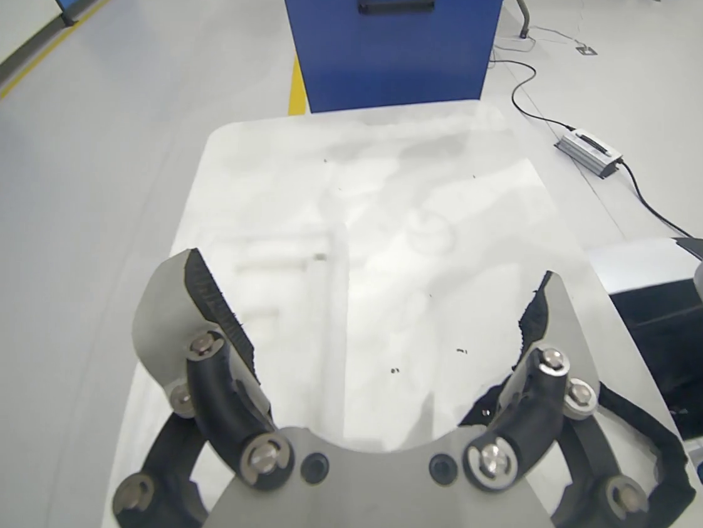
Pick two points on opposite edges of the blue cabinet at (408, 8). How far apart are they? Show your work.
Actual size: about 39.9 cm
Edges: (289, 19), (501, 1)
Size in the image = sqrt((501 - 289)^2 + (19 - 1)^2) = 213 px
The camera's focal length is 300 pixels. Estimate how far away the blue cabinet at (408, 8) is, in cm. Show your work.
Depth = focal length * actual size / size in the image = 300 * 39.9 / 213 = 56.2 cm
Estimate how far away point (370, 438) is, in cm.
30.1
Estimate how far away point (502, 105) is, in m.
1.682
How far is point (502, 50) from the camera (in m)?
2.049
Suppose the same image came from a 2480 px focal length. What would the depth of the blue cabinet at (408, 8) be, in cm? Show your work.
Depth = focal length * actual size / size in the image = 2480 * 39.9 / 213 = 464.6 cm
